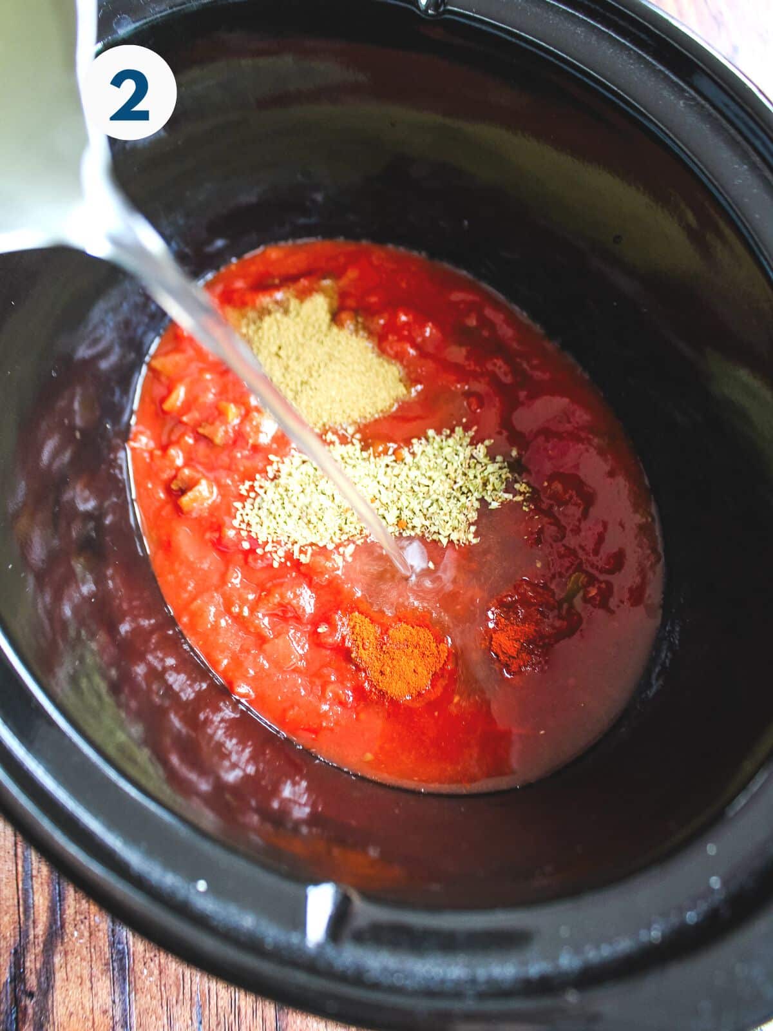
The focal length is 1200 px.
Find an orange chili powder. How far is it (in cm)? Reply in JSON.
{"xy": [396, 656], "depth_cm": 38.7}
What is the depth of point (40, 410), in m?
0.371
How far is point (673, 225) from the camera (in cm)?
35.8
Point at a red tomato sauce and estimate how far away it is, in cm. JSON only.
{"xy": [480, 596], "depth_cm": 39.6}
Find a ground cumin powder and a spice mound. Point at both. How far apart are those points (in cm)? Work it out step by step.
Ground cumin powder: pixel (321, 362), depth ~ 41.1 cm
Spice mound: pixel (391, 488), depth ~ 40.0 cm
Gap in the image plane ~ 4.9 cm
Depth gap = 41.1 - 40.0 = 1.1 cm
Straight-line distance = sqrt(gap in the image plane**2 + depth gap**2) = sqrt(4.9**2 + 1.1**2) = 5.0 cm
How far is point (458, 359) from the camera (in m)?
0.419
